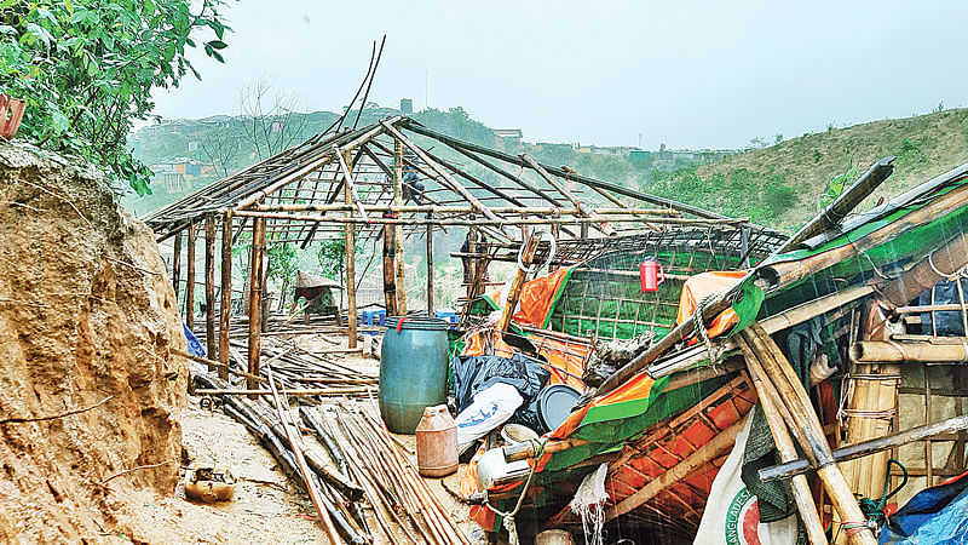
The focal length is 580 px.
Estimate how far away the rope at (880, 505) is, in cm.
224.3
